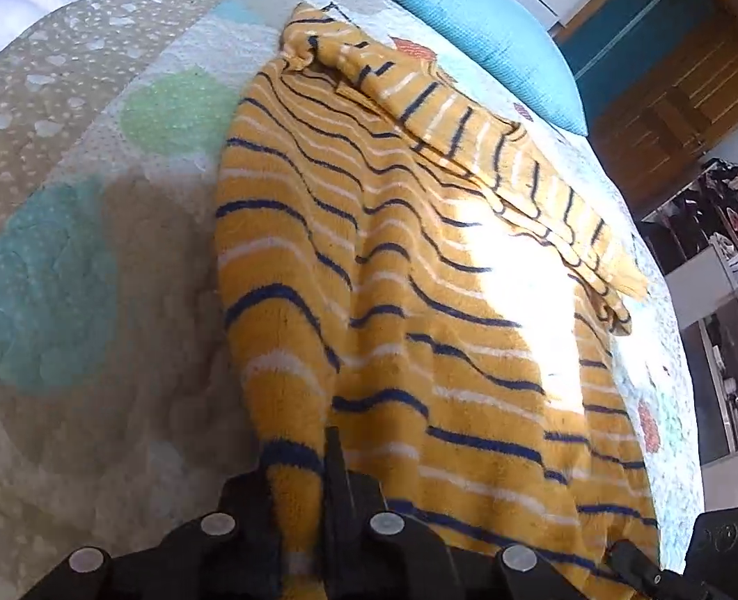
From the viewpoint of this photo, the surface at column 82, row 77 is 17.2 cm away.
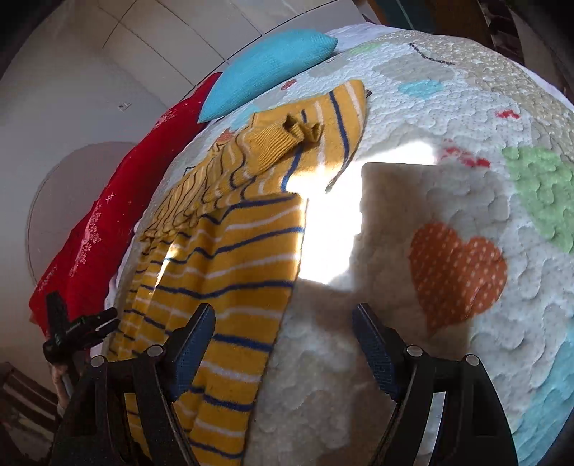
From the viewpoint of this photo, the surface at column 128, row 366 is 6.0 cm away.
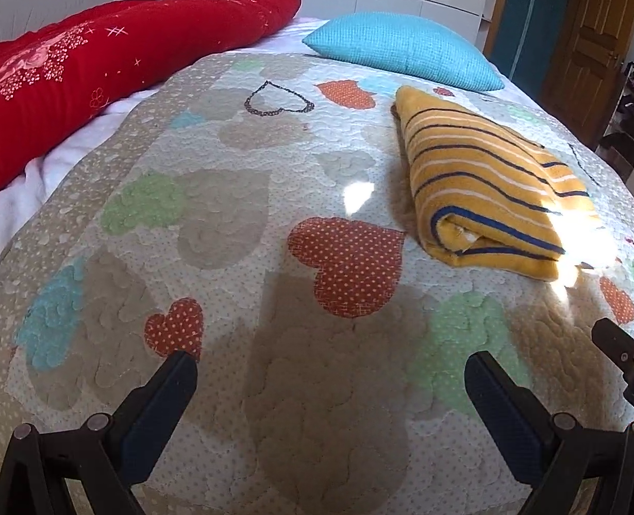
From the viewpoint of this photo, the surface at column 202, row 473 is 12.3 cm away.
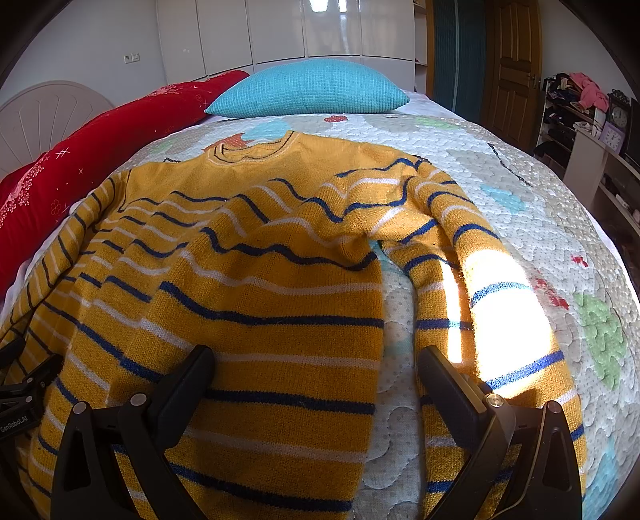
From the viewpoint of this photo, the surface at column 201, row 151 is 35.9 cm away.
